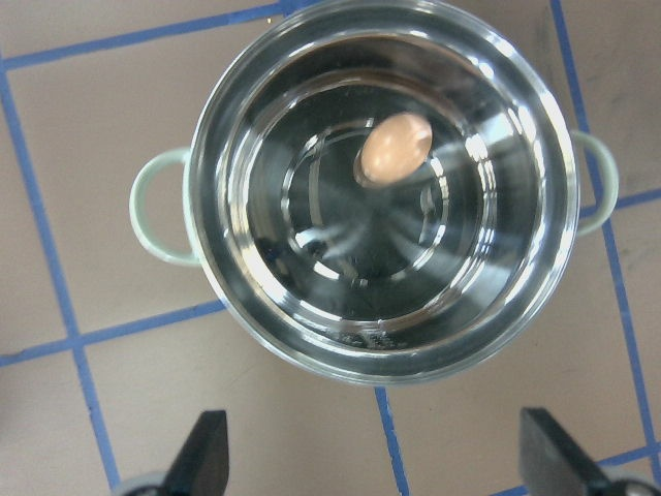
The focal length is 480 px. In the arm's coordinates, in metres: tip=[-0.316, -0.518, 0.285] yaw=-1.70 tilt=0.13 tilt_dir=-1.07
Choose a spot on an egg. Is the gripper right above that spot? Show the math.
Egg: pixel (398, 145)
Going straight down, the gripper lands at: (328, 332)
Offset right in the picture ≈ 0.050 m
Offset up in the picture ≈ 0.122 m
Picture right, in the arm's axes = (cos(yaw), sin(yaw)) = (cos(-1.70), sin(-1.70)) = (-0.129, -0.992)
Picture up, in the arm's axes = (-sin(yaw), cos(yaw)) = (0.992, -0.129)
Move = offset right × picture right + offset up × picture up = 0.050 × (-0.129, -0.992) + 0.122 × (0.992, -0.129) = (0.115, -0.065) m
Target = tip + move = (-0.316, -0.518) + (0.115, -0.065) = (-0.201, -0.583) m
Length of the move = √(0.115² + (-0.065)²) = 0.132 m
Lined up (within 0.02 m)? 0.132 ≥ 0.02, so no
